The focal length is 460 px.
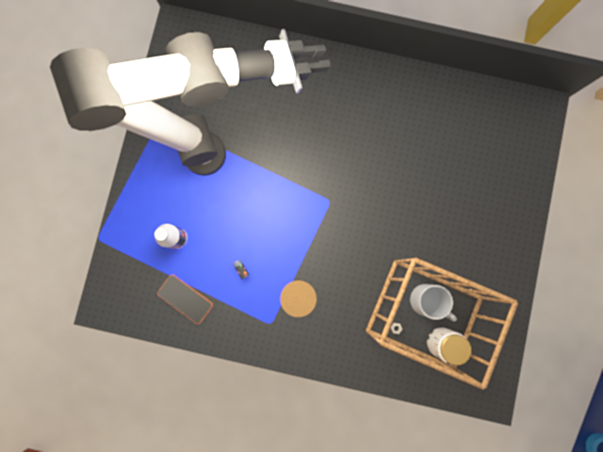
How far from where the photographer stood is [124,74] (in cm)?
76.9

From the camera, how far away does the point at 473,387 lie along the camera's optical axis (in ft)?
4.127

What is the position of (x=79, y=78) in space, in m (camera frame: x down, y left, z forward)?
(-0.230, 0.347, 0.723)

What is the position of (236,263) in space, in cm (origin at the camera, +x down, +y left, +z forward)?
(10.1, 17.6, 126.0)

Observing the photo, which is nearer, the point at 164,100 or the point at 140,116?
the point at 140,116

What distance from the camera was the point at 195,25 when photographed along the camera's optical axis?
1352 mm

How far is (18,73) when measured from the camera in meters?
2.232

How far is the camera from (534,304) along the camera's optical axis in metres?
2.141

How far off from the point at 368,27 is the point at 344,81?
161mm

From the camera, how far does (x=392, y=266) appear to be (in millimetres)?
1280

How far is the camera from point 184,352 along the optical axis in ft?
6.923

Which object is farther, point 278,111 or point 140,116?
point 278,111

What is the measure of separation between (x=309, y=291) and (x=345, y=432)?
3.652 ft

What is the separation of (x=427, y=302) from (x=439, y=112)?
0.543m

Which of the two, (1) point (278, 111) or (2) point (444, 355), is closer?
(2) point (444, 355)

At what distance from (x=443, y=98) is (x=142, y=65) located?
0.877 metres

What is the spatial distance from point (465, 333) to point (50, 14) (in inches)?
92.87

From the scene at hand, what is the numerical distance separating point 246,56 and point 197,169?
0.460 meters

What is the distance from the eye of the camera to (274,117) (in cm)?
132.7

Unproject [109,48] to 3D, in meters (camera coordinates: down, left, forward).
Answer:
(-0.862, 0.930, 2.247)

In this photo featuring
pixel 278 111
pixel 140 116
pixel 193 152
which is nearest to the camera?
pixel 140 116

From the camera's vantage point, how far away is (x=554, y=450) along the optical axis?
2.079 metres

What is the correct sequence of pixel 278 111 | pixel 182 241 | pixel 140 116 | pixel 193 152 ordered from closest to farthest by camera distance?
pixel 140 116
pixel 193 152
pixel 182 241
pixel 278 111
